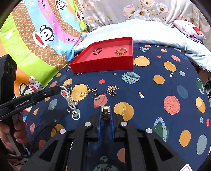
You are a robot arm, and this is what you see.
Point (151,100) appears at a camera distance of sixteen centimetres.
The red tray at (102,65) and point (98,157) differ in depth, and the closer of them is point (98,157).
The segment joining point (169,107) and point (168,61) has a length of twenty centimetres.
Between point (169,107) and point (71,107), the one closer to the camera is point (169,107).
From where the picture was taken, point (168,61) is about twenty-three centimetres away.
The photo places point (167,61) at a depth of twenty-two centimetres.
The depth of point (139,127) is thirteen centimetres.
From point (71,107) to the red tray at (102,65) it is sixteen centimetres.
